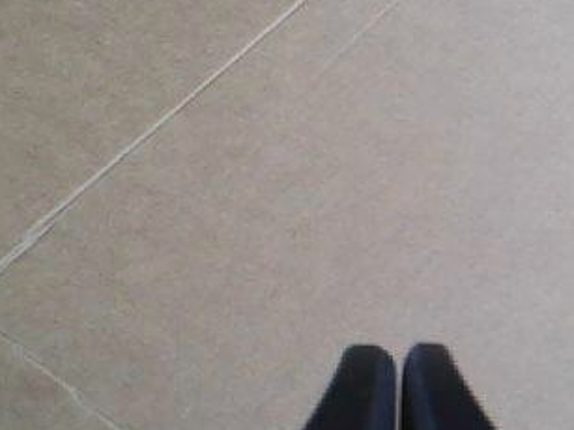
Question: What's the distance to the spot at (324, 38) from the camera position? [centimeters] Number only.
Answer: 32.7

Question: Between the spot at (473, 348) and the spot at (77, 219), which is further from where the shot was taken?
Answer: spot at (77, 219)

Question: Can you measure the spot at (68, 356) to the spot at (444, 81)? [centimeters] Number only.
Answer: 14.8

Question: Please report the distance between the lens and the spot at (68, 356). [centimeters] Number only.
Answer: 26.8

